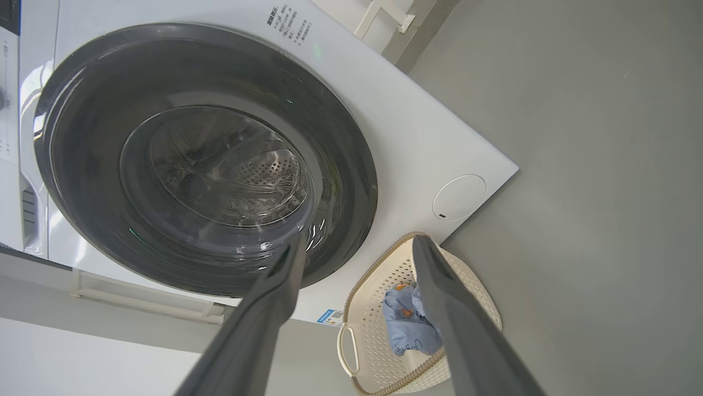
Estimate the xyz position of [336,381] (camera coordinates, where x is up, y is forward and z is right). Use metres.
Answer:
(-0.488, 0.708, -0.033)

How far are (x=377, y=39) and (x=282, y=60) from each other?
986 millimetres

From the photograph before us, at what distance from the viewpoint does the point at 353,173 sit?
1.284 ft

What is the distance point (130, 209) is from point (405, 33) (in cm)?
105.6

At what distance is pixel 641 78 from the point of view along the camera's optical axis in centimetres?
38.9

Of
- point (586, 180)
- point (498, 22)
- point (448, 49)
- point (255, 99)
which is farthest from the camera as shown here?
point (448, 49)

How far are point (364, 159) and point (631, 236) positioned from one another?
36.4cm

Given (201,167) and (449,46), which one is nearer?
(201,167)

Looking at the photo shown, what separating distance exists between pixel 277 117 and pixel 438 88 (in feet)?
2.134

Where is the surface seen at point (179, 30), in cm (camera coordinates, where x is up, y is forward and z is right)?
(16.9, 27.1, -17.4)

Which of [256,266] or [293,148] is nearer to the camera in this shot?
[293,148]

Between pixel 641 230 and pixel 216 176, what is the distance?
621 mm

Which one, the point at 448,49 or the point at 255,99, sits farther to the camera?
the point at 448,49

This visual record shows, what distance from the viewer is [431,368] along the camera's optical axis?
35.8 centimetres

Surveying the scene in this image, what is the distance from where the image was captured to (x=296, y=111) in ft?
1.120

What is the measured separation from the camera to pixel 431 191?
488mm

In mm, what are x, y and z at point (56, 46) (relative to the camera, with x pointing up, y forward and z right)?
(169, 285, -331)

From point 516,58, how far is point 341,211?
56.5cm

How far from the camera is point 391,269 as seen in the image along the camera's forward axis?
563mm

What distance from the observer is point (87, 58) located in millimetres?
283

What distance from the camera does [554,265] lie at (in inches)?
15.84

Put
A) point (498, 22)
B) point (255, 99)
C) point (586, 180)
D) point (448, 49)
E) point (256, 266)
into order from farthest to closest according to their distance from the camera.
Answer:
point (448, 49) > point (498, 22) > point (256, 266) > point (586, 180) > point (255, 99)

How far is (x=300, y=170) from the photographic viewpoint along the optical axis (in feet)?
1.508
